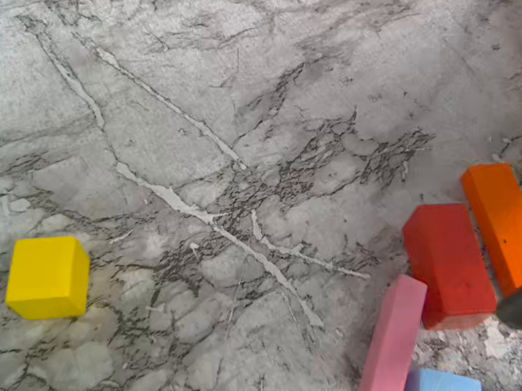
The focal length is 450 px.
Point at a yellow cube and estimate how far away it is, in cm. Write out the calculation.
Pixel: (50, 263)
Edges: (44, 319), (50, 237)
Size in the image = sqrt((50 - 44)**2 + (319 - 237)**2) = 82 px
Real size ~ 3.8 cm
Depth = focal length * real size / size in the image = 450 * 3.8 / 82 = 20.9 cm
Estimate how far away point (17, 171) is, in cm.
26.9
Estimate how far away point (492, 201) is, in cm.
27.1
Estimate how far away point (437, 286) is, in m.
0.230
